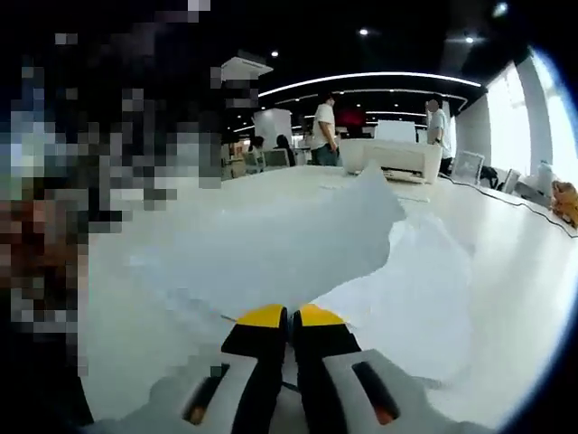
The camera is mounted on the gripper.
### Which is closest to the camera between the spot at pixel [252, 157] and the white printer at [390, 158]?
white printer at [390, 158]

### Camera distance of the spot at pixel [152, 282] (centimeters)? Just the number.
15.1

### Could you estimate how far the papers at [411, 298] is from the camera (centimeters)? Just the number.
11.6

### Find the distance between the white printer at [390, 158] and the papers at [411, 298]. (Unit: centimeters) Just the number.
67.5

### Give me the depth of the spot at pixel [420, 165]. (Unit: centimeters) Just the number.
57.7

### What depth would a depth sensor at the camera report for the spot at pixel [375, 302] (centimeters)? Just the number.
12.2

